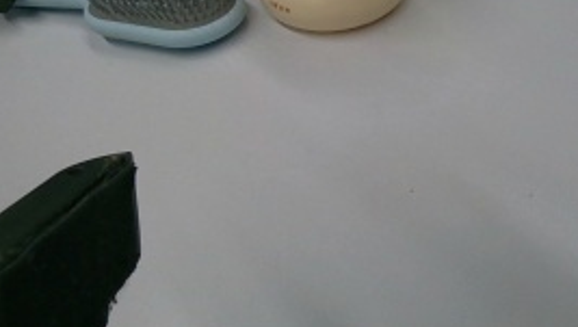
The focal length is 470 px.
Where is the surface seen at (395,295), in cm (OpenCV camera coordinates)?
(4.1, 5.1, 18.2)

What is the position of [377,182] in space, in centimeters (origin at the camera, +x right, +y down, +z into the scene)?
(4.1, 0.9, 21.8)

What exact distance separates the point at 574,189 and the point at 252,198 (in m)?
0.144

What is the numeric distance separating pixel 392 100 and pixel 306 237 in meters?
0.093

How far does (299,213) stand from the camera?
0.214 m

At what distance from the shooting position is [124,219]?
0.083 meters

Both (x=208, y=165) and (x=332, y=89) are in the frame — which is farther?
(x=332, y=89)

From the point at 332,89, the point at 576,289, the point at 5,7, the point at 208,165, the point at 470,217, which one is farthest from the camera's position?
the point at 5,7

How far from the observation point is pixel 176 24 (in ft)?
0.971

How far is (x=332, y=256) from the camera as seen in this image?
0.648ft

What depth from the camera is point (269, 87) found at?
273 mm

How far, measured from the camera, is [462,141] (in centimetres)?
22.4

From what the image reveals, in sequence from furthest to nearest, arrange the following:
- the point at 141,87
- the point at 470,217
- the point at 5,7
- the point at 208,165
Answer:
1. the point at 5,7
2. the point at 141,87
3. the point at 208,165
4. the point at 470,217

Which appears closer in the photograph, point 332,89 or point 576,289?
point 576,289

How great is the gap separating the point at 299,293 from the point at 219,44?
18.3cm

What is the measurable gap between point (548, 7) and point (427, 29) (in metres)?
0.079

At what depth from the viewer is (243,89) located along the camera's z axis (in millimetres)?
275

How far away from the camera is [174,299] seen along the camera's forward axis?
197 millimetres

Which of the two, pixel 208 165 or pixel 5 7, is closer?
pixel 208 165

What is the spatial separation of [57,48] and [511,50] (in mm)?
301

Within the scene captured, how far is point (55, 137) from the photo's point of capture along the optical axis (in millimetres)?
274

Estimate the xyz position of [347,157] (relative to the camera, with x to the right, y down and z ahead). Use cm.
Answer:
(2.9, -0.3, 23.0)

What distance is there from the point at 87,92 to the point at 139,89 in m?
0.035
